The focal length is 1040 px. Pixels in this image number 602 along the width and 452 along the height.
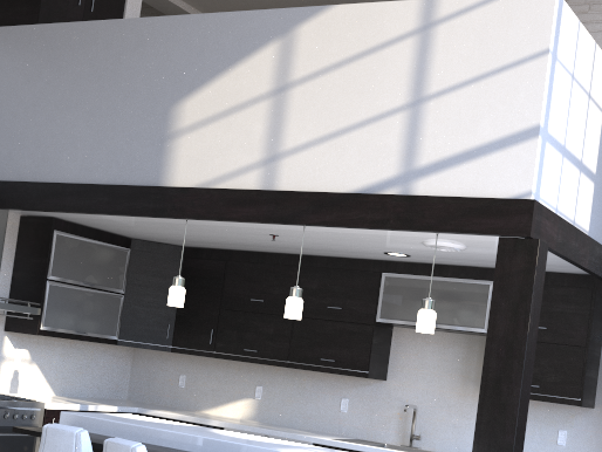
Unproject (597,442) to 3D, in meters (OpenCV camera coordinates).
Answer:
(2.10, 1.53, 7.19)

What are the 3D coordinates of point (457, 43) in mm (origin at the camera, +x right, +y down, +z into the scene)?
(848, -979, 5726)

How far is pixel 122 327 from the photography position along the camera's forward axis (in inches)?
343

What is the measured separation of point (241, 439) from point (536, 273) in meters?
1.80

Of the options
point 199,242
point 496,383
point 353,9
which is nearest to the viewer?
point 496,383

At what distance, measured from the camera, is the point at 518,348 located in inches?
205

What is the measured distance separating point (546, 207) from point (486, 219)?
0.34m

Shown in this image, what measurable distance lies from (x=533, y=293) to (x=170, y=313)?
428 cm

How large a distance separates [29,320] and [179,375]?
1.63m

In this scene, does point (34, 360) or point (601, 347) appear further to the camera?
point (34, 360)

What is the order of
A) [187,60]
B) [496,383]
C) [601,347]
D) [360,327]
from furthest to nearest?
[360,327], [601,347], [187,60], [496,383]

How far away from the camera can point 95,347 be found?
354 inches

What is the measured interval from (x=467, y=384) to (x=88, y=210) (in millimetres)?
3088

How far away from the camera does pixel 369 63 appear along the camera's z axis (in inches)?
236

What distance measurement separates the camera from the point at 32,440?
24.5 ft

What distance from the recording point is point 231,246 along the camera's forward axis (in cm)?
846

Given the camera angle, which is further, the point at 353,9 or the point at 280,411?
the point at 280,411

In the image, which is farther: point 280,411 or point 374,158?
point 280,411

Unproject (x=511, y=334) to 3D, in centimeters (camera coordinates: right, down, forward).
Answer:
(107, 55, 525)

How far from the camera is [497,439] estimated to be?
5.19 metres

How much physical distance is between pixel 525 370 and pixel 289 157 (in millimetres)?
1896

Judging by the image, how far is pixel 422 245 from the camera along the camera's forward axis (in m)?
6.81

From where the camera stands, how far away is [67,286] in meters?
8.16
